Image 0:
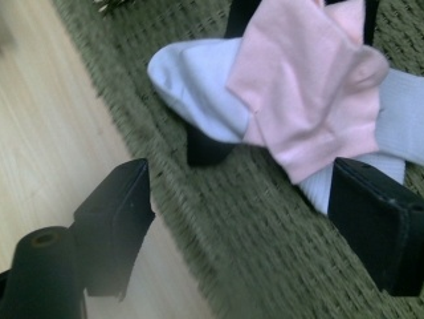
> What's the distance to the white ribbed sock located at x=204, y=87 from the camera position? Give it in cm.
20.9 centimetres
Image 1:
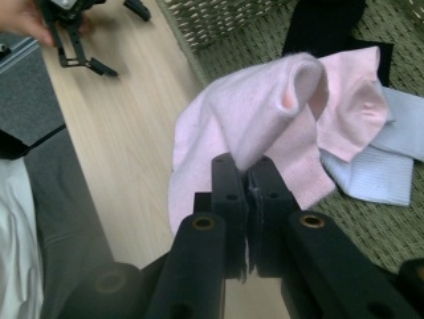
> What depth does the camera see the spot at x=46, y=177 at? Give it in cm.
48.0 centimetres
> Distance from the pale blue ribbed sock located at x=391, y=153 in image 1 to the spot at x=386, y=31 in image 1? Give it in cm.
14.9 centimetres
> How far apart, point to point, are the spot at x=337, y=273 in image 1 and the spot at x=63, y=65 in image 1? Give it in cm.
40.9 centimetres
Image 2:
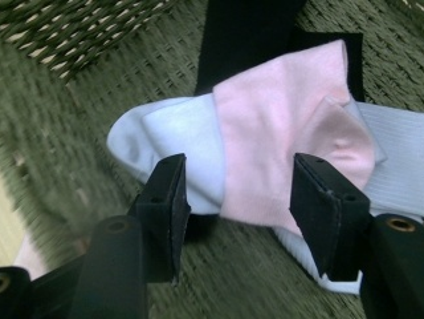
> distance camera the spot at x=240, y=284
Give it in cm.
19.6 centimetres
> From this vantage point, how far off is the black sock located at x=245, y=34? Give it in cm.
21.6 centimetres
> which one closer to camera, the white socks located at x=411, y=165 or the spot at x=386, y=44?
the white socks located at x=411, y=165
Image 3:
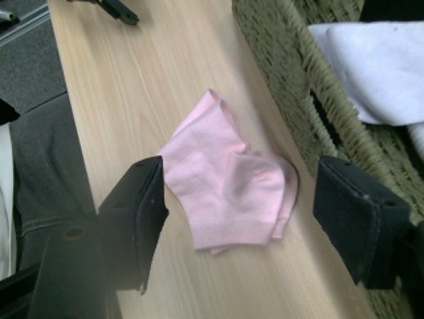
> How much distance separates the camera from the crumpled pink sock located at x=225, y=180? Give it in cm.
25.2 centimetres
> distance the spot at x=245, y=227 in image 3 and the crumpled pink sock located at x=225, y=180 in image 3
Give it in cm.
4.4 centimetres
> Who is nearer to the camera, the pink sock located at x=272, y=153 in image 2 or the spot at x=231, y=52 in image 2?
the pink sock located at x=272, y=153 in image 2
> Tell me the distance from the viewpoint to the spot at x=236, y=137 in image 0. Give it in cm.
22.2 centimetres
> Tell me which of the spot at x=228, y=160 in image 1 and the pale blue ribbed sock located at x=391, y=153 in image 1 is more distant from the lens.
the pale blue ribbed sock located at x=391, y=153 in image 1
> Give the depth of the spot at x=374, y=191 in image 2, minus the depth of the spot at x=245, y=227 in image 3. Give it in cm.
-6.1 centimetres
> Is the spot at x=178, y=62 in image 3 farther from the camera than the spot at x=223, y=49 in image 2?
yes
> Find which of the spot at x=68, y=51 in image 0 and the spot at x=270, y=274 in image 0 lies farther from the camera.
the spot at x=68, y=51 in image 0
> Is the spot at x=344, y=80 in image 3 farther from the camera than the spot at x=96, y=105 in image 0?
no
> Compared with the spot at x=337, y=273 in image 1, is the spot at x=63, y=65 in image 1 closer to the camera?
no
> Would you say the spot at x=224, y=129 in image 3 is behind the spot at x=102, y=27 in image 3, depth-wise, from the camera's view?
no
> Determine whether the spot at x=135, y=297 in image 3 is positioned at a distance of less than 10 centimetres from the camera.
no
